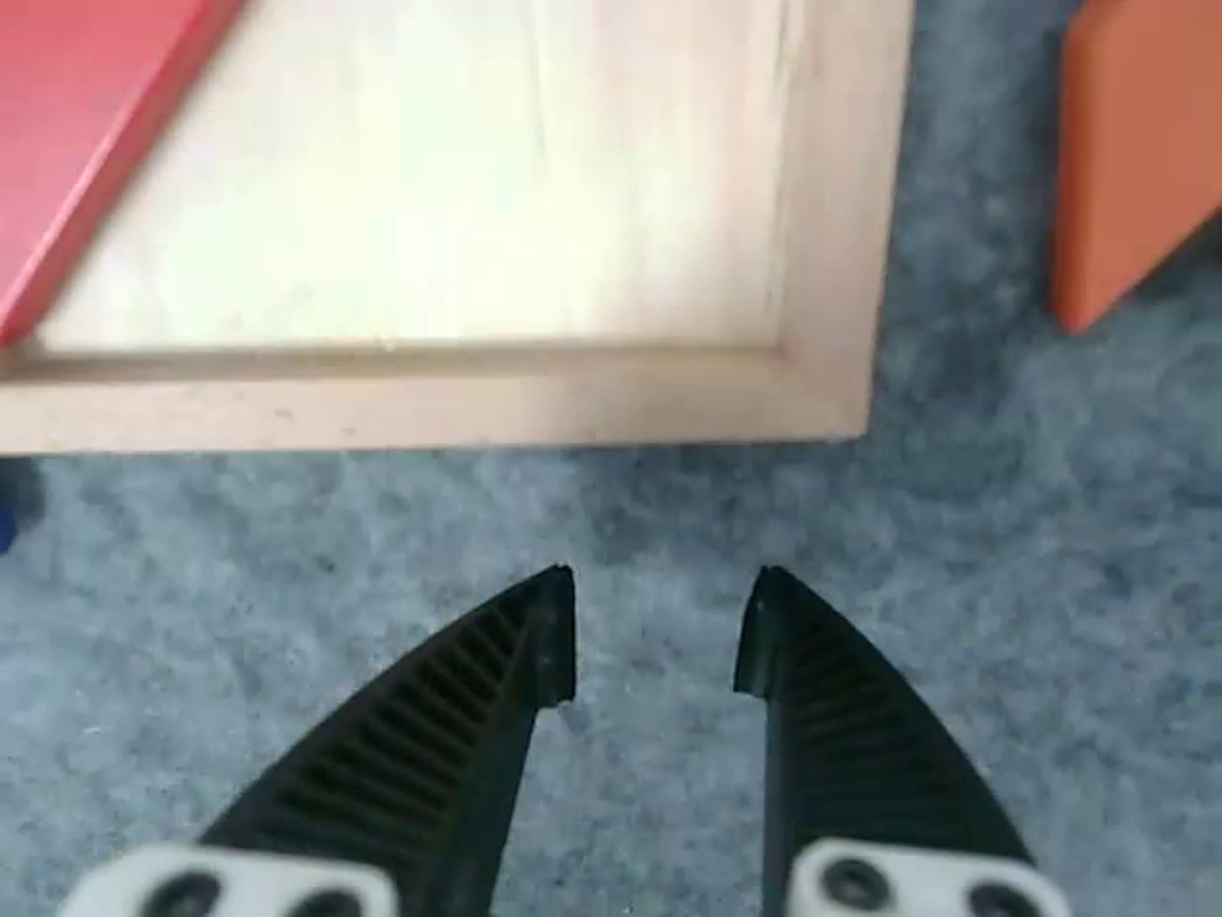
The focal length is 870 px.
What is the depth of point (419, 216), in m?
0.116
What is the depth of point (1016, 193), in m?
0.114
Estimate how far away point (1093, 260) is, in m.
0.110
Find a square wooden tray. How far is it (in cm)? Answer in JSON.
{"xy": [417, 220], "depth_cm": 11.6}
